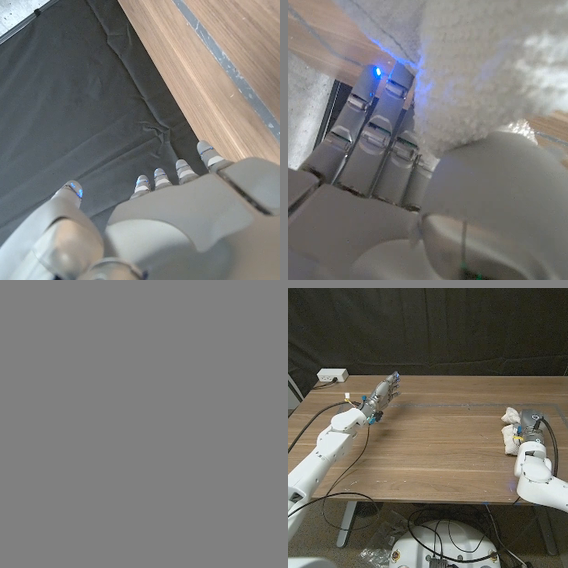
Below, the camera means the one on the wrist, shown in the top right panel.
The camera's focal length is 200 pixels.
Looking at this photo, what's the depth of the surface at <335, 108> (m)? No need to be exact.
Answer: 0.65 meters
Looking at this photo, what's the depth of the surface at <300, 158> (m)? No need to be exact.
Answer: 0.66 meters
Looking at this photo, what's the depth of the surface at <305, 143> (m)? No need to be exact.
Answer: 0.66 meters
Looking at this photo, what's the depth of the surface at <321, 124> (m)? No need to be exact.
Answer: 0.64 meters
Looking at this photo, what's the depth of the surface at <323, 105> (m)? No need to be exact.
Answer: 0.69 meters
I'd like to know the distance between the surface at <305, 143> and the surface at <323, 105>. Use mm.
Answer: 142 millimeters
